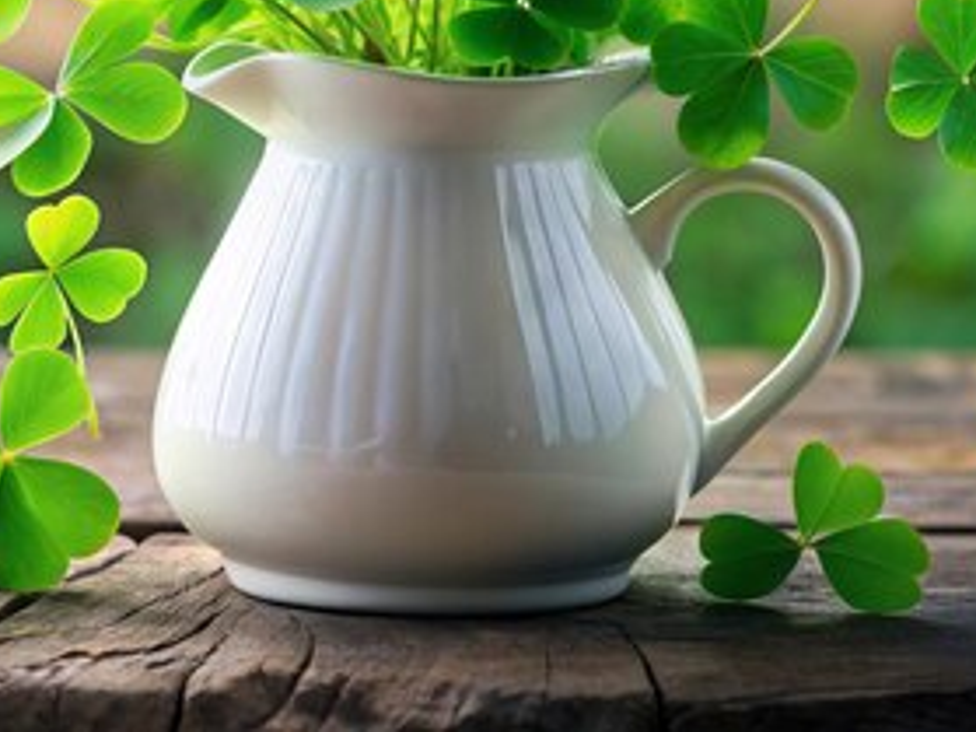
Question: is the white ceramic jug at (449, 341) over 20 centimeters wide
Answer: Nope

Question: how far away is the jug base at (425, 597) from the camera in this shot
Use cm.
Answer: I'd estimate 59.8 centimeters.

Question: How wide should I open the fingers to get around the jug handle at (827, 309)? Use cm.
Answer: I'd estimate 3.5 centimeters.

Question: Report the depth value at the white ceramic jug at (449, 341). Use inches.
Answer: Depth: 23.3 inches.

